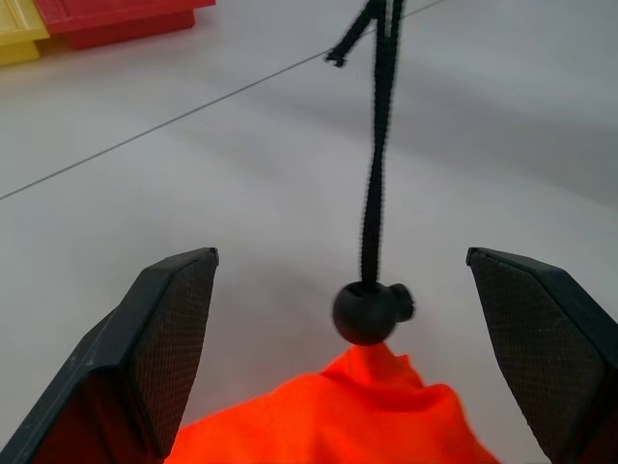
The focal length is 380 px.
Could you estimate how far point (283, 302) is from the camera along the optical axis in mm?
163

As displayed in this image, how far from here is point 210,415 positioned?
135 millimetres

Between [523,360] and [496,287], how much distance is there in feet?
0.06

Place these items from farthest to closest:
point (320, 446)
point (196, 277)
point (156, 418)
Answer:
point (320, 446), point (196, 277), point (156, 418)

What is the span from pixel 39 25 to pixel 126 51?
5.8 cm

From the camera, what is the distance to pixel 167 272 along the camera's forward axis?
0.248 ft

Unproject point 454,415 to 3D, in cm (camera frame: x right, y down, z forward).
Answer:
(5.0, 6.2, 12.9)

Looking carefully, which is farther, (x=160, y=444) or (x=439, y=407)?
(x=439, y=407)

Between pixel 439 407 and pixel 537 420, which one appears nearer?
pixel 537 420

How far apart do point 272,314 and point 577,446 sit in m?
0.11

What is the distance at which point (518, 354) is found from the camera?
0.259ft

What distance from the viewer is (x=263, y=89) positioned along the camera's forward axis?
0.916ft

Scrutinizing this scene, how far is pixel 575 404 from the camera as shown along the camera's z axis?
6.3 cm

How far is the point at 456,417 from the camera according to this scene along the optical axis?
128 millimetres

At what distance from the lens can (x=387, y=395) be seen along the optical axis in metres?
0.13

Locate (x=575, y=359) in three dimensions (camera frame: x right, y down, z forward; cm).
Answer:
(4.5, 2.1, 6.3)

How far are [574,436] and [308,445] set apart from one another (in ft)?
0.28
